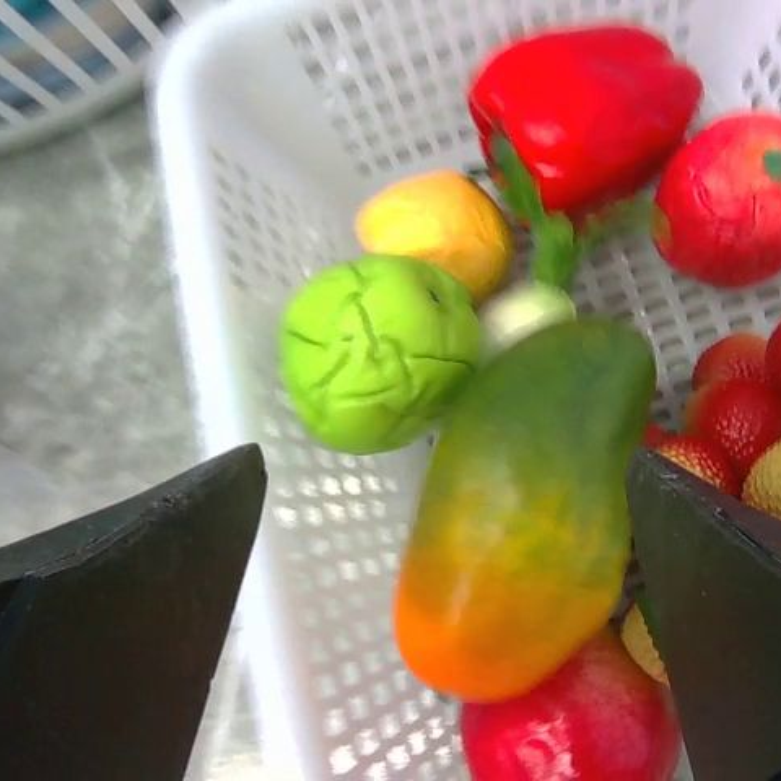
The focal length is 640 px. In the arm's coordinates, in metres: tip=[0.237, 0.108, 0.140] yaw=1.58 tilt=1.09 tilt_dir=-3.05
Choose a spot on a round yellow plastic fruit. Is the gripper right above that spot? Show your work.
Round yellow plastic fruit: pixel (436, 218)
Spot straight below the gripper: (467, 476)
Offset right in the image: about -0.019 m
Offset up in the image: about 0.102 m
Image right, in the arm's axes = (cos(yaw), sin(yaw)) = (cos(1.58), sin(1.58)) = (-0.009, 1.000)
Image up, in the arm's axes = (-sin(yaw), cos(yaw)) = (-1.000, -0.009)
Move = offset right * image right + offset up * image up = -0.019 * (-0.009, 1.000) + 0.102 * (-1.000, -0.009) = (-0.102, -0.020) m
Goal = tip + move = (0.237, 0.108) + (-0.102, -0.020) = (0.135, 0.088) m
Distance to move = sqrt((-0.102)^2 + (-0.020)^2) = 0.104 m
Lined up (within 0.02 m)? 0.104 >= 0.02, so no
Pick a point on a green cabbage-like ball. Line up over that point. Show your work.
Green cabbage-like ball: pixel (381, 329)
Spot straight below the gripper: (467, 476)
Offset right in the image: about -0.026 m
Offset up in the image: about 0.045 m
Image right, in the arm's axes = (cos(yaw), sin(yaw)) = (cos(1.58), sin(1.58)) = (-0.009, 1.000)
Image up, in the arm's axes = (-sin(yaw), cos(yaw)) = (-1.000, -0.009)
Move = offset right * image right + offset up * image up = -0.026 * (-0.009, 1.000) + 0.045 * (-1.000, -0.009) = (-0.045, -0.026) m
Goal = tip + move = (0.237, 0.108) + (-0.045, -0.026) = (0.192, 0.082) m
Distance to move = sqrt((-0.045)^2 + (-0.026)^2) = 0.052 m
Lined up before moving (within 0.02 m)? 0.052 >= 0.02, so no
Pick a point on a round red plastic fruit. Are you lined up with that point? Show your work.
Round red plastic fruit: pixel (742, 194)
Spot straight below the gripper: (467, 476)
Offset right in the image: about 0.093 m
Offset up in the image: about 0.102 m
Image right, in the arm's axes = (cos(yaw), sin(yaw)) = (cos(1.58), sin(1.58)) = (-0.009, 1.000)
Image up, in the arm's axes = (-sin(yaw), cos(yaw)) = (-1.000, -0.009)
Move = offset right * image right + offset up * image up = 0.093 * (-0.009, 1.000) + 0.102 * (-1.000, -0.009) = (-0.103, 0.092) m
Goal = tip + move = (0.237, 0.108) + (-0.103, 0.092) = (0.134, 0.200) m
Distance to move = sqrt((-0.103)^2 + 0.092^2) = 0.138 m
Lined up (within 0.02 m)? 0.138 >= 0.02, so no
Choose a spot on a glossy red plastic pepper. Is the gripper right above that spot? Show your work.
Glossy red plastic pepper: pixel (594, 104)
Spot straight below the gripper: (467, 476)
Offset right in the image: about 0.042 m
Offset up in the image: about 0.143 m
Image right, in the arm's axes = (cos(yaw), sin(yaw)) = (cos(1.58), sin(1.58)) = (-0.009, 1.000)
Image up, in the arm's axes = (-sin(yaw), cos(yaw)) = (-1.000, -0.009)
Move = offset right * image right + offset up * image up = 0.042 * (-0.009, 1.000) + 0.143 * (-1.000, -0.009) = (-0.143, 0.041) m
Goal = tip + move = (0.237, 0.108) + (-0.143, 0.041) = (0.094, 0.149) m
Distance to move = sqrt((-0.143)^2 + 0.041^2) = 0.149 m
Lined up (within 0.02 m)? 0.149 >= 0.02, so no
